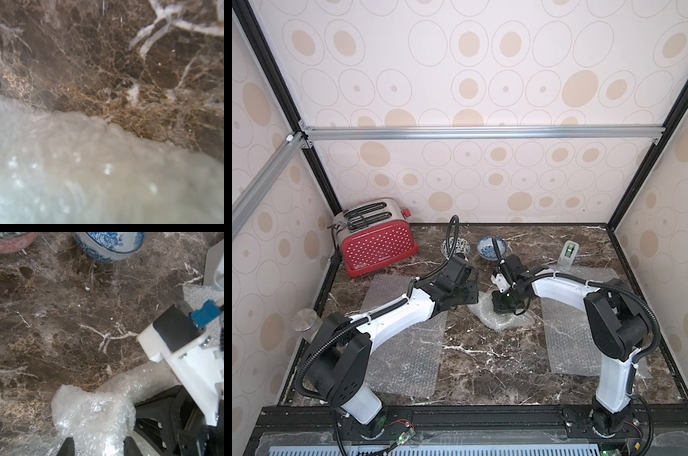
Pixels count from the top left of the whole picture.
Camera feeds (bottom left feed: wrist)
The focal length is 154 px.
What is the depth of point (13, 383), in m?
0.18
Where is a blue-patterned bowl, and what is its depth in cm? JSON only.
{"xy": [108, 241], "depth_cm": 25.0}
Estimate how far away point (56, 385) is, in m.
0.20
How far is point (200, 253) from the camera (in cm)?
36.0
